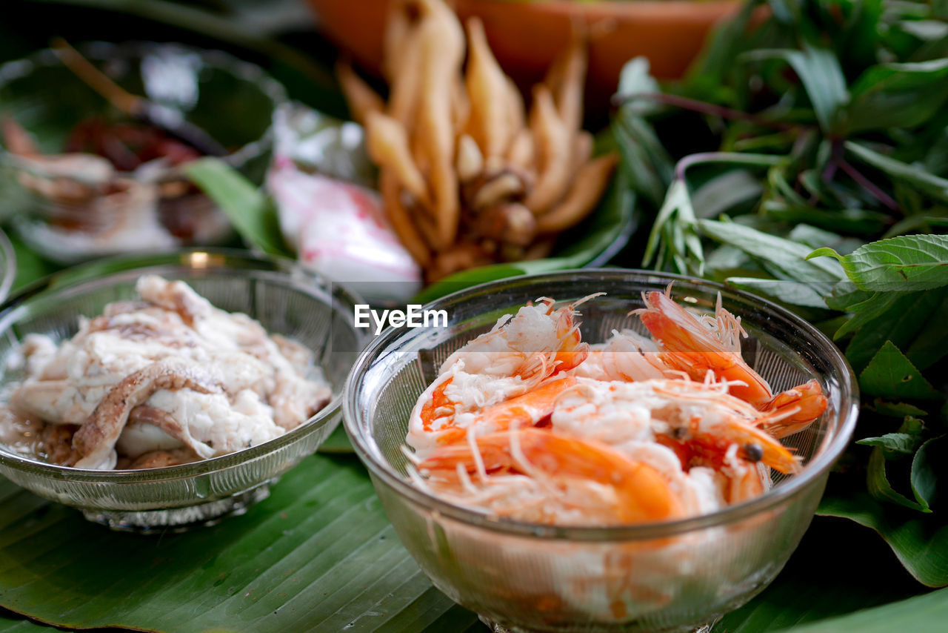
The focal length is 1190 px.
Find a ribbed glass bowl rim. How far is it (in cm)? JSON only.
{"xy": [604, 531], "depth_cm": 25.5}
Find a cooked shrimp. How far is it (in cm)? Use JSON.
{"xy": [562, 471], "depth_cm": 27.1}
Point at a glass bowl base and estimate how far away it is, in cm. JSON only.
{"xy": [179, 514], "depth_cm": 34.3}
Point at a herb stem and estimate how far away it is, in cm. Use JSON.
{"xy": [703, 107], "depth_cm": 44.5}
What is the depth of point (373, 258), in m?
0.428
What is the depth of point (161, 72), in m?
0.566
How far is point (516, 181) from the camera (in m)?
0.431
